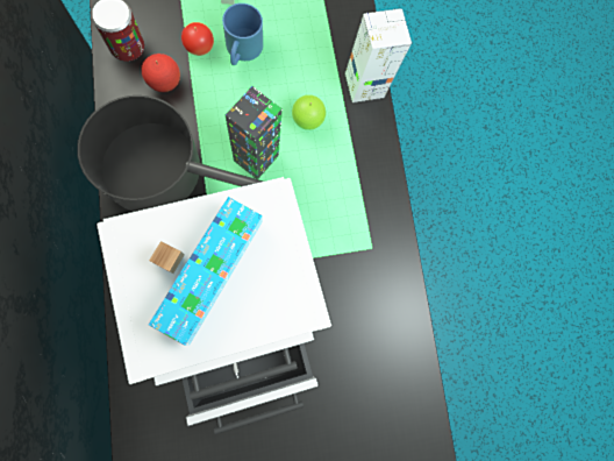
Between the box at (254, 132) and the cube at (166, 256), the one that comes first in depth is the cube.
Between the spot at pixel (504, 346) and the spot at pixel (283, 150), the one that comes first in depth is the spot at pixel (283, 150).
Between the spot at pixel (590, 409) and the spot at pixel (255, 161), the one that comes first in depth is the spot at pixel (255, 161).
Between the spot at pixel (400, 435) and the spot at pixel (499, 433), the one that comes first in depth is the spot at pixel (400, 435).
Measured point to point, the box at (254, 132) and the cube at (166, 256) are 275 millimeters apart.
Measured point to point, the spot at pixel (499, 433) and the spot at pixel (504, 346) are 274 millimeters apart.
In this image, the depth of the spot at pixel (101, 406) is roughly 1056 millimeters.
